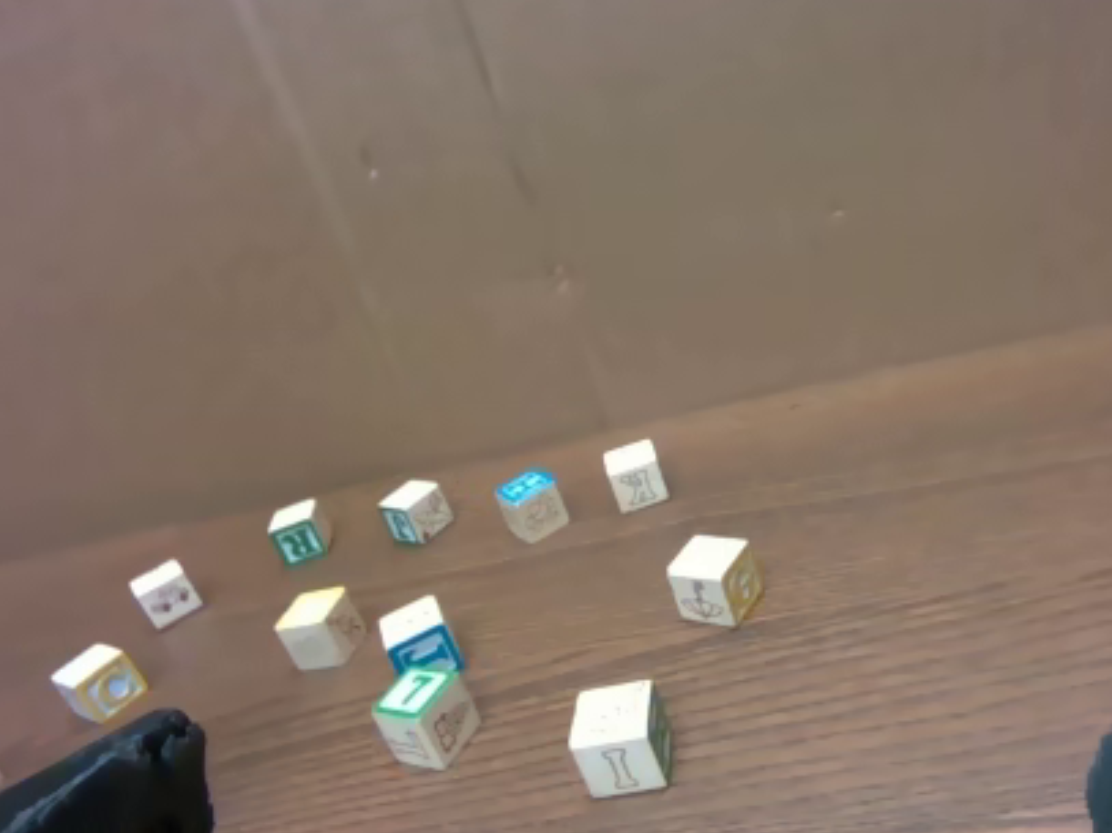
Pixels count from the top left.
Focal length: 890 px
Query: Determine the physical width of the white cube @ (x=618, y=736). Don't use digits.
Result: four centimetres
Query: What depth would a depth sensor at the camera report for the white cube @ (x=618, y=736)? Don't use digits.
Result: thirty-three centimetres
